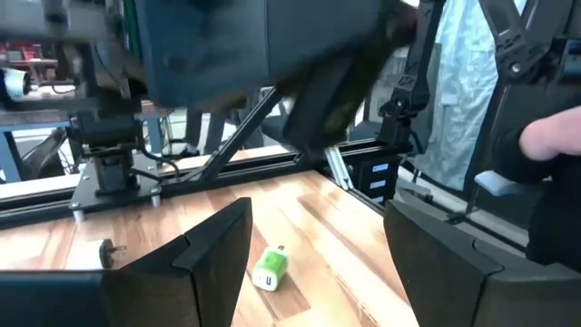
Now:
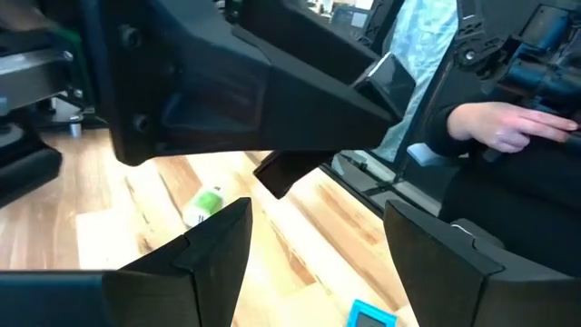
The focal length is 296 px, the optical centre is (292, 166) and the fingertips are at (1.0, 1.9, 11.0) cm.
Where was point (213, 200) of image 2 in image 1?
[279, 261]
